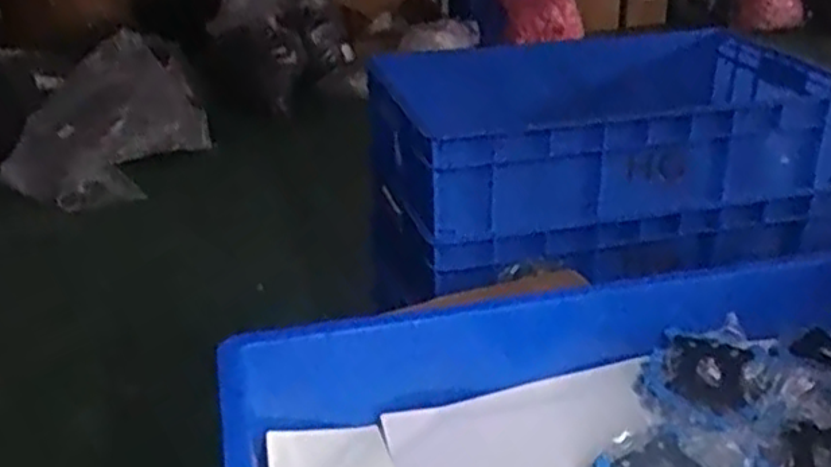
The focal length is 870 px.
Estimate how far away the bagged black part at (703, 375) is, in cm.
76.6
